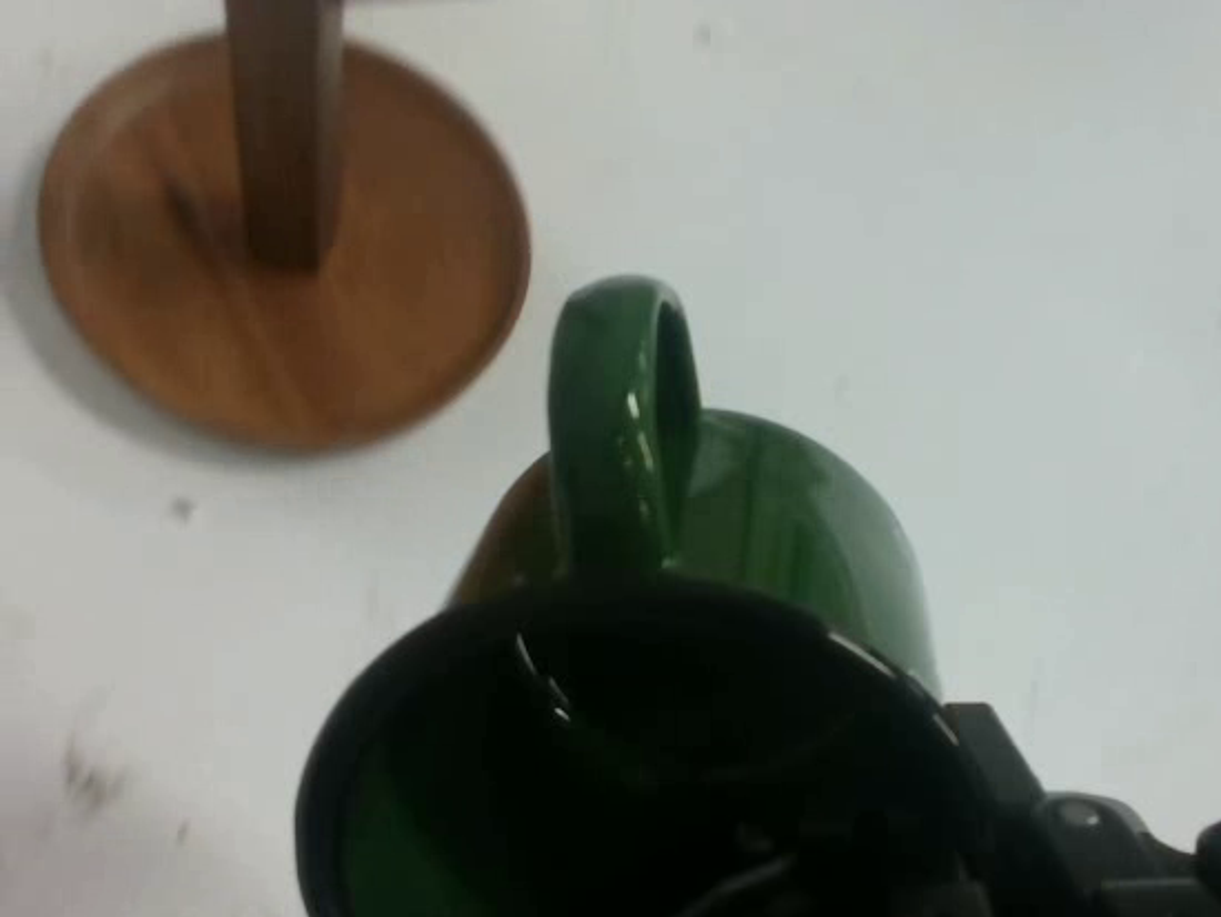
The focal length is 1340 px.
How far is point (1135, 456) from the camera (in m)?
0.522
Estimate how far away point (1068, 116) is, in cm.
56.5
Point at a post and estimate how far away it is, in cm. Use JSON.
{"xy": [283, 43], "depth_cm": 34.1}
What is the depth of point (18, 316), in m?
0.416
